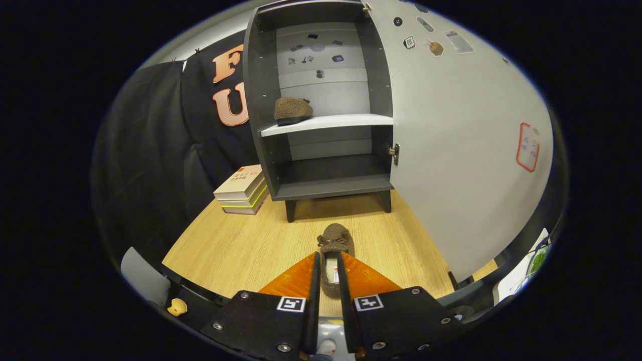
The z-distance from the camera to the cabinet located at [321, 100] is 55.1 centimetres.
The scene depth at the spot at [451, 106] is 14.5 centimetres.
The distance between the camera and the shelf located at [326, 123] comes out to 33.6 centimetres.
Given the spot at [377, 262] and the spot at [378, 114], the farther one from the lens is the spot at [378, 114].
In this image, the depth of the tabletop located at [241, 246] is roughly 40.8 centimetres.
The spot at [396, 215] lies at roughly 45.9 centimetres from the camera.
